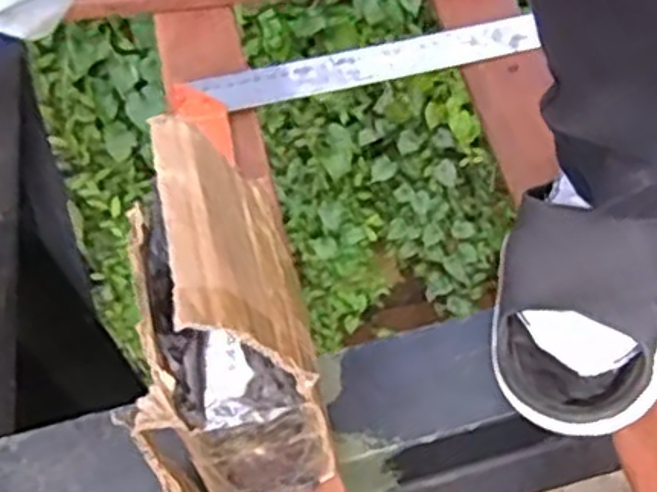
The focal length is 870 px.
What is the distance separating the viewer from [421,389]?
1.733ft

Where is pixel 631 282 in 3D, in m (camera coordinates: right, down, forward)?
(0.169, 0.020, 0.468)

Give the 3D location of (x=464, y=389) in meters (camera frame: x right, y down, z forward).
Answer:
(0.082, 0.087, 0.521)

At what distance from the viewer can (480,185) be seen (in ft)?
9.625

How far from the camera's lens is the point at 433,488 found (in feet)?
2.087

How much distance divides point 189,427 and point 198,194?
0.105 m

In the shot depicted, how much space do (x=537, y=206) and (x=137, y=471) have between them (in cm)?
28.5

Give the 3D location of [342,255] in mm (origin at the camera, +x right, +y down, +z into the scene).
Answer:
(48, 30, 2778)

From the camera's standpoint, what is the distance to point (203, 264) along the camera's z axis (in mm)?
380

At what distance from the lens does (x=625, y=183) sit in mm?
410

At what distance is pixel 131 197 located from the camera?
258.5 centimetres

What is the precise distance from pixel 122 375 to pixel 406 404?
0.712 m

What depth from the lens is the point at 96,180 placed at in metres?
2.555

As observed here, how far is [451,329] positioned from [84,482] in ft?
0.773

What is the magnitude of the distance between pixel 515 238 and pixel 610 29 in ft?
0.845

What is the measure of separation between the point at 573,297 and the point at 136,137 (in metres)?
2.066

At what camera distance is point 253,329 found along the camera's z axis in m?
0.378

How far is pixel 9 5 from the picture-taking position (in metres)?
0.372
